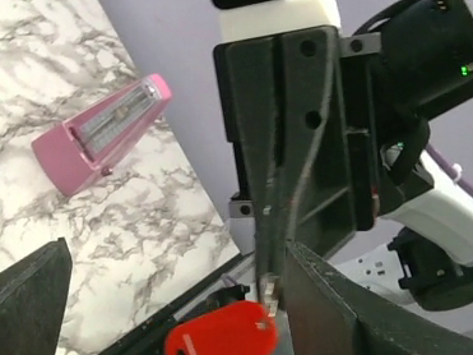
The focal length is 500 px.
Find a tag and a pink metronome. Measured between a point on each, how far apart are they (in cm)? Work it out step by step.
Tag: at (232, 337), depth ≈ 18.2 cm
Pink metronome: at (79, 152), depth ≈ 66.9 cm
Difference in the image plane ≈ 20.0 cm
Depth difference = 66.9 − 18.2 = 48.7 cm
Straight-line distance = √(difference in the image plane² + depth difference²) = √(20.0² + 48.7²) = 52.6 cm
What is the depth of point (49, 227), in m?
0.661
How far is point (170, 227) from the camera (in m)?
0.839
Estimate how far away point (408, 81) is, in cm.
28.8
